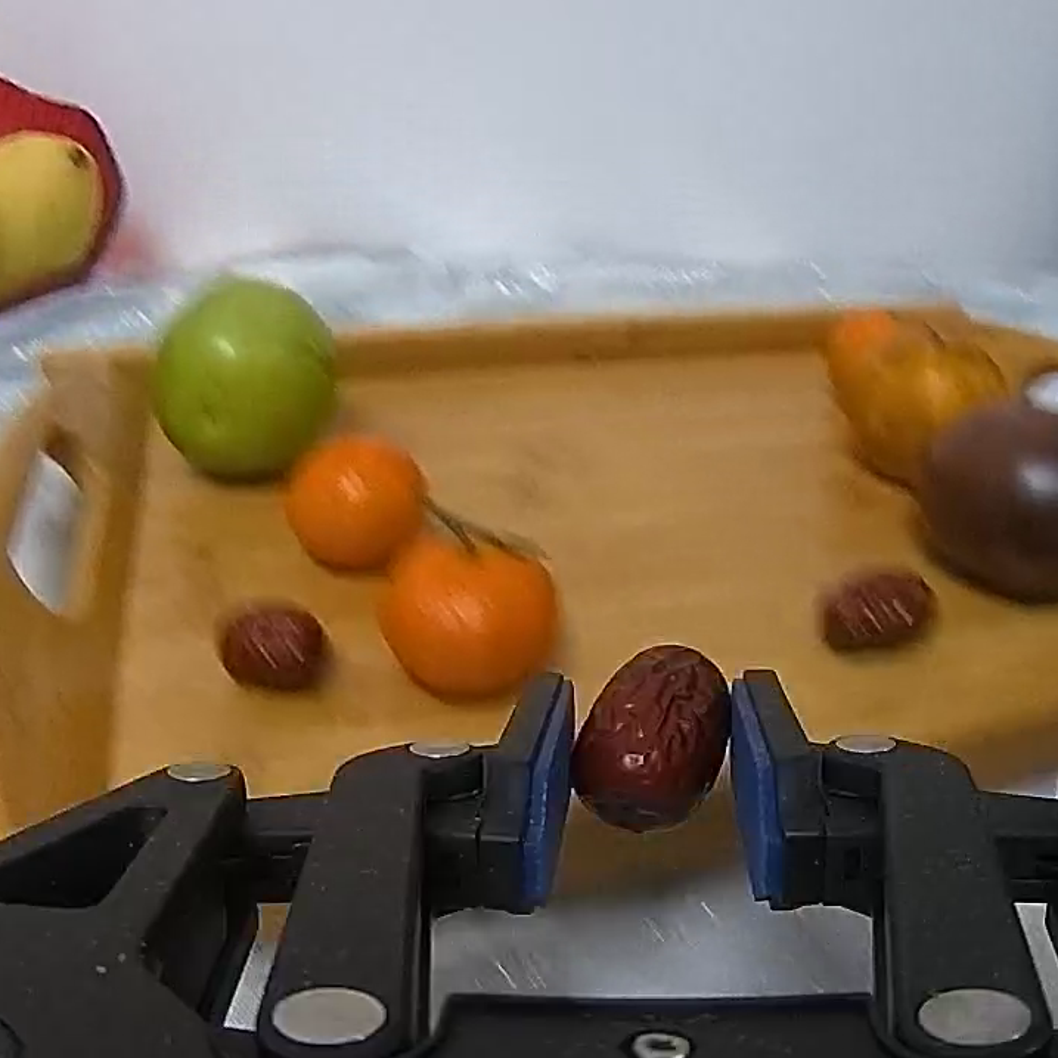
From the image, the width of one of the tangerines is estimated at 4.0 cm.
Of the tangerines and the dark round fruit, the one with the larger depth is the dark round fruit.
